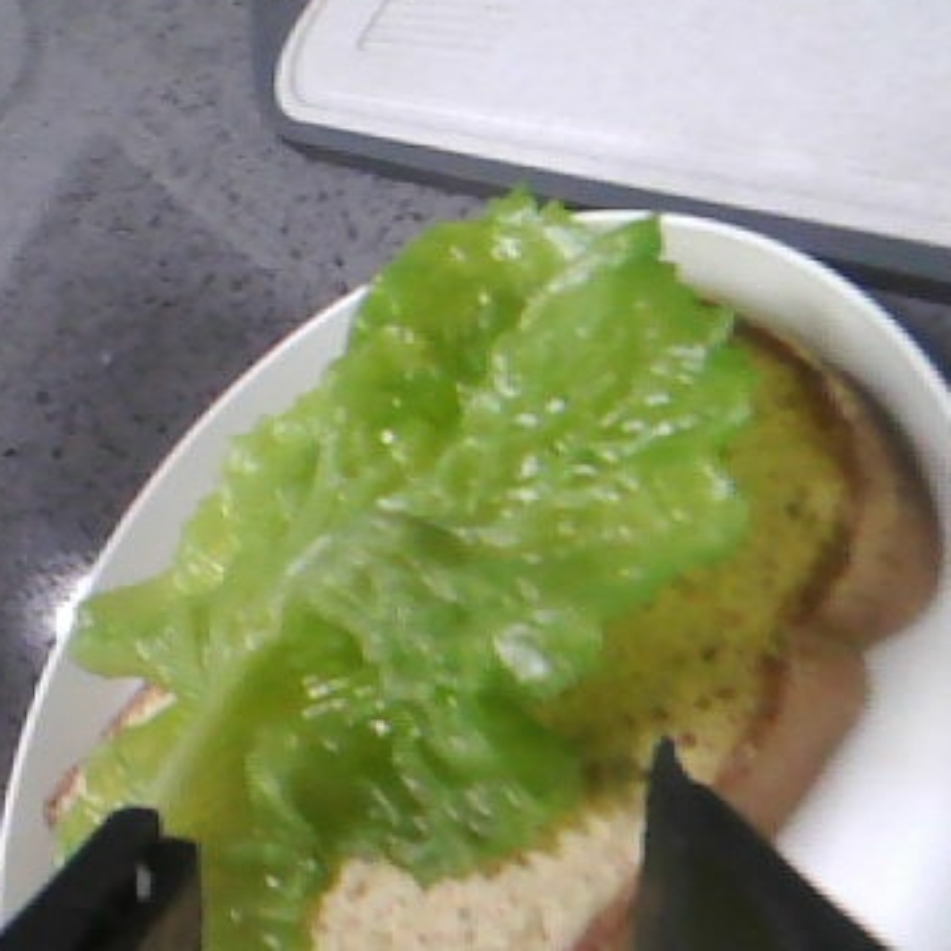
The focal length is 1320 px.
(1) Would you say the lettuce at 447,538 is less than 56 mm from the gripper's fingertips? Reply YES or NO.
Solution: NO
